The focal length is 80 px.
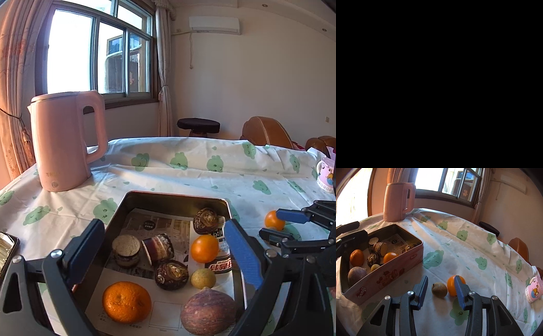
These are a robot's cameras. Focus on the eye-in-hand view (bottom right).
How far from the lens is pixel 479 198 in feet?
4.889

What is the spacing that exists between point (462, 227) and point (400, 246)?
240 millimetres

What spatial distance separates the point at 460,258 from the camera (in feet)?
0.701

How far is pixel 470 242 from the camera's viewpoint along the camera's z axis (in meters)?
0.278

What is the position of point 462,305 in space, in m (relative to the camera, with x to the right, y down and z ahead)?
(0.022, 0.048, 0.066)

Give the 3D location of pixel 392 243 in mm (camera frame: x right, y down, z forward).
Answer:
(-142, -42, 204)

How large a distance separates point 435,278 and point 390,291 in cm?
9.1

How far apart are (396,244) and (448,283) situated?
0.581ft

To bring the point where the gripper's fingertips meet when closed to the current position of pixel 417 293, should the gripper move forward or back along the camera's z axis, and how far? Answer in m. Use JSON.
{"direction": "back", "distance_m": 0.054}

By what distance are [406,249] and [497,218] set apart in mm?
2432

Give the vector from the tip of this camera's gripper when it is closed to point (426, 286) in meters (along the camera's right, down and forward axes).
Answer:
(-0.020, 0.004, -0.028)

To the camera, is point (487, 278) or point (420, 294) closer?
point (420, 294)

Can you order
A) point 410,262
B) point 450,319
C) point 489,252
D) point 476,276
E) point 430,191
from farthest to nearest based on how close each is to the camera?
1. point 430,191
2. point 489,252
3. point 476,276
4. point 410,262
5. point 450,319

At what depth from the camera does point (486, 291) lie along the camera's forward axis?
147 millimetres

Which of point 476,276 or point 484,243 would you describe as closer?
point 476,276

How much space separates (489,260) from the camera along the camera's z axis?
236mm

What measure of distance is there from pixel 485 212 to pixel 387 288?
259.1cm

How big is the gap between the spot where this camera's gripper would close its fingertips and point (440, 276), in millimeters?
31

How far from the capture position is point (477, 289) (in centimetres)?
14.9

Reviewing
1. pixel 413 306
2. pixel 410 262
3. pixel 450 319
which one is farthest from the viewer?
pixel 410 262

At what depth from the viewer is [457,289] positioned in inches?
3.82

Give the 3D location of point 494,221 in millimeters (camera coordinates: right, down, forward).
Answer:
(1526, -1006, 1704)

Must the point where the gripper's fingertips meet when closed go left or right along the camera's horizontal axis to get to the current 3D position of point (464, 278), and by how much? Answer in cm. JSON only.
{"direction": "right", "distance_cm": 5.3}

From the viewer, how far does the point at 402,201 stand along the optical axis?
0.283 meters

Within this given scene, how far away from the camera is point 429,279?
5.88 inches

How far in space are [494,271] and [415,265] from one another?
0.227 meters
